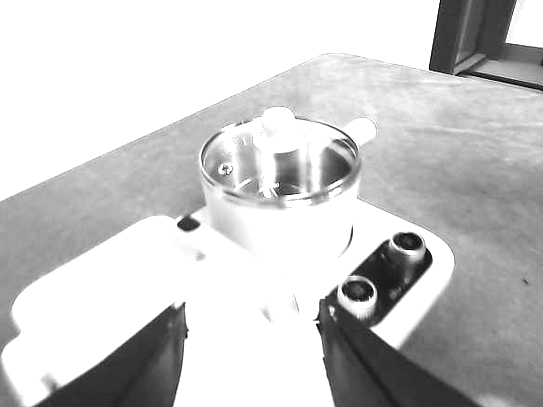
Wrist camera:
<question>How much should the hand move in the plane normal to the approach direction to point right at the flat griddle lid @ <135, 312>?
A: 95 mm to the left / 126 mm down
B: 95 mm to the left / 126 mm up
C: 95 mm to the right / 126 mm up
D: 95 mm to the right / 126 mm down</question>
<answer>A: 95 mm to the left / 126 mm down</answer>
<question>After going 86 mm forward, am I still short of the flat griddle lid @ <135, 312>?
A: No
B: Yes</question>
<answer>B: Yes</answer>
